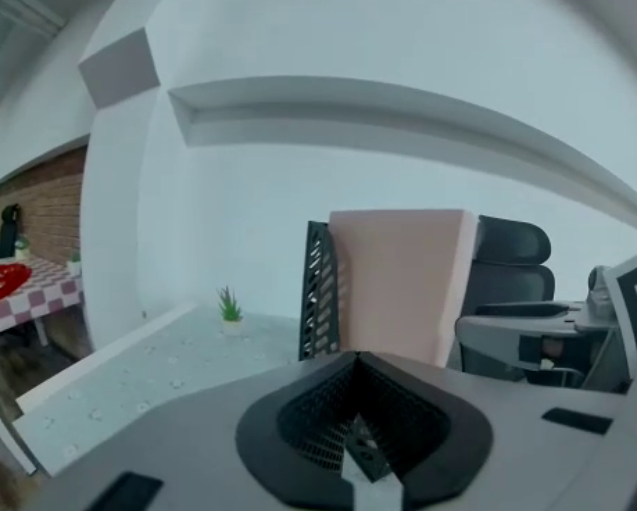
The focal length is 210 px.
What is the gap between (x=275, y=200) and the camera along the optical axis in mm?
683

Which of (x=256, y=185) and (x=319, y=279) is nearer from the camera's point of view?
(x=319, y=279)

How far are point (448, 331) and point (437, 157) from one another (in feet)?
2.212

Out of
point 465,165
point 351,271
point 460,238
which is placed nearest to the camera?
point 460,238

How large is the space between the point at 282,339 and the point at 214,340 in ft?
0.583

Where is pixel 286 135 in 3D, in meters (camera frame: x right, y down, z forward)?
(-0.118, -0.400, 0.652)

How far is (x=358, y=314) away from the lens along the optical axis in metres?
0.248

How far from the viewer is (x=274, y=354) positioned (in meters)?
0.475

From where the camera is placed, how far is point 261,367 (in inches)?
16.83

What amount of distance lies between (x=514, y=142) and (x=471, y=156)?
21.0cm

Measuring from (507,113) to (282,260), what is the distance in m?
0.877

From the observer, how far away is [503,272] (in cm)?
53.5

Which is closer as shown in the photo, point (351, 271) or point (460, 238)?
point (460, 238)

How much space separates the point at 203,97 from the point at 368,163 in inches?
24.30

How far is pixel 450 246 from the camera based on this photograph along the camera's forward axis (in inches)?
6.09

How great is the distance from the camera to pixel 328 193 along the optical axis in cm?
66.5

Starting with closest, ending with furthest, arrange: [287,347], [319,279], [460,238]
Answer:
1. [460,238]
2. [319,279]
3. [287,347]

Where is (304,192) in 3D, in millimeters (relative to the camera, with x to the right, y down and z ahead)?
(-48, -205, 671)

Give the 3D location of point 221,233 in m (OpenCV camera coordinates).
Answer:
(-0.339, -0.072, 0.715)

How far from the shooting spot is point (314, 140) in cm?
64.6

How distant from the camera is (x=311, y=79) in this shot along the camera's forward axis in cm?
49.1

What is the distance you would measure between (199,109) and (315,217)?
618mm
